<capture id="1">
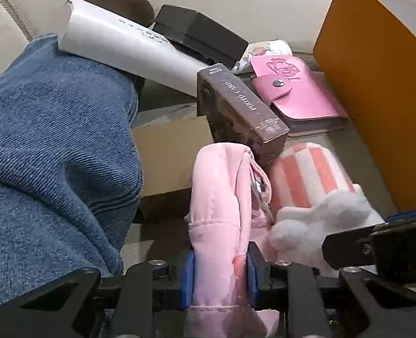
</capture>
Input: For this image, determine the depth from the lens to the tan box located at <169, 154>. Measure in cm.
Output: 22.1cm
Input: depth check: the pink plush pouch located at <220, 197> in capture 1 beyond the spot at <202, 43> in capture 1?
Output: No
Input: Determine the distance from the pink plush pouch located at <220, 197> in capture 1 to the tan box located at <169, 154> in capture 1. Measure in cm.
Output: 8.0cm
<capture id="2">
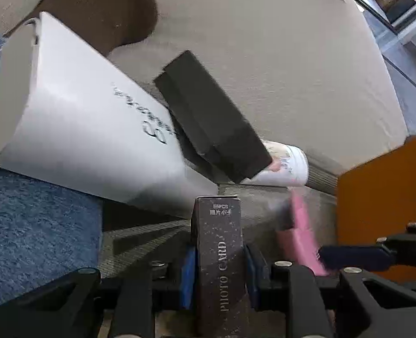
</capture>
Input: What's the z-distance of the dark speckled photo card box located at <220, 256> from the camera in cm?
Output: 13.9cm
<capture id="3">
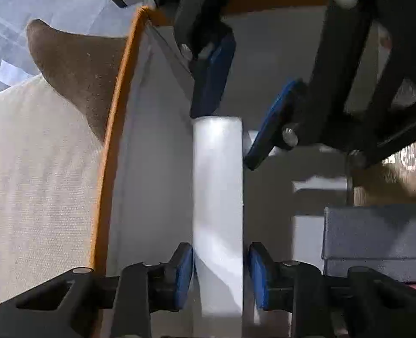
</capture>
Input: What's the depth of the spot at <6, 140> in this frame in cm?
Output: 28.1cm
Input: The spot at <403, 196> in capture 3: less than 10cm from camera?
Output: No
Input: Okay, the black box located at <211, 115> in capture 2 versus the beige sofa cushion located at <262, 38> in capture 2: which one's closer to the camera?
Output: The black box
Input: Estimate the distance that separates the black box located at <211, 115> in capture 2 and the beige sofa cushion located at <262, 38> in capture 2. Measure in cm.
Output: 25.1cm
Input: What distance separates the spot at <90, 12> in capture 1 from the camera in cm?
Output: 21.7cm
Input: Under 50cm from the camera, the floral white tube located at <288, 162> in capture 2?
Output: Yes
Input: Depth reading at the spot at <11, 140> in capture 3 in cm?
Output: 27.7cm
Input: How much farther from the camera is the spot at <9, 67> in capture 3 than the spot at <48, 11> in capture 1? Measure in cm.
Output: 78.7cm
